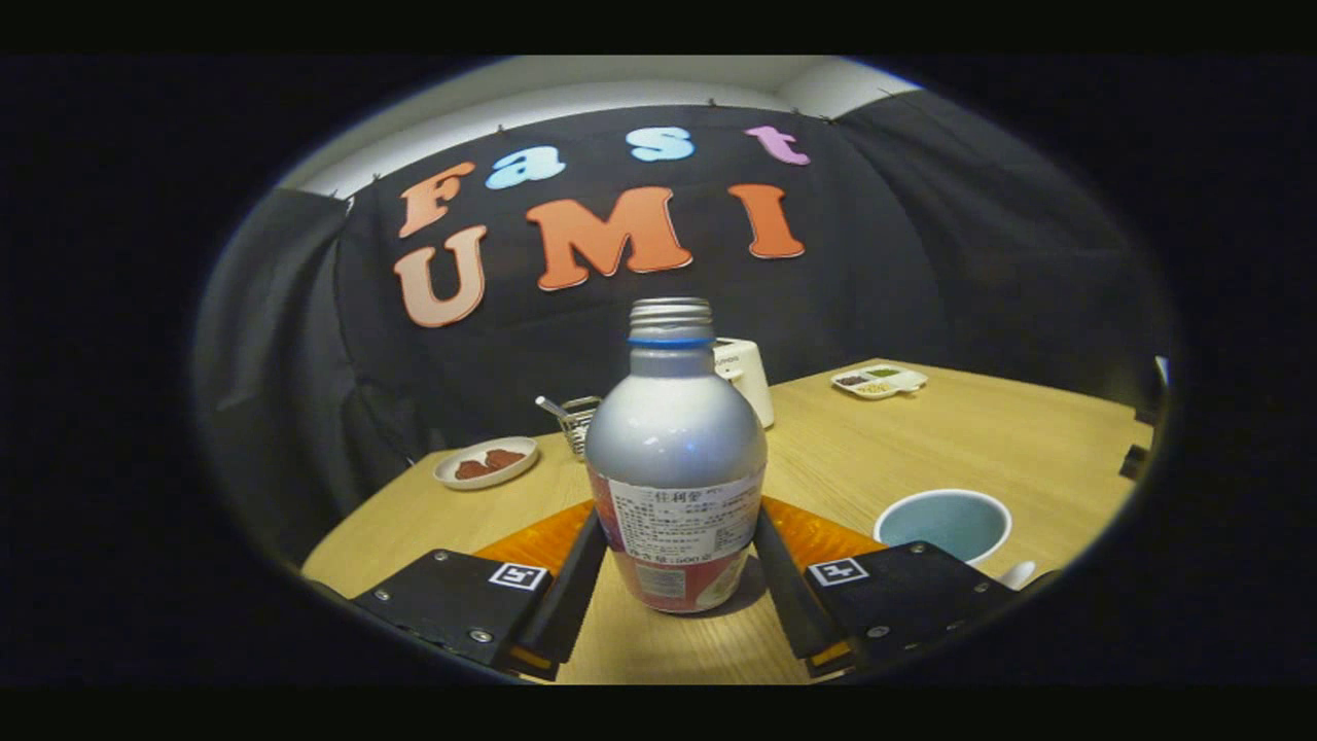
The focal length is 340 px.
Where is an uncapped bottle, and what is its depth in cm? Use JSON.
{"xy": [674, 463], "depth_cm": 9.4}
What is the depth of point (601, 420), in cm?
10.8
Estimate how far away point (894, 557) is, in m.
0.066
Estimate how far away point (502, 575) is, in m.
0.069
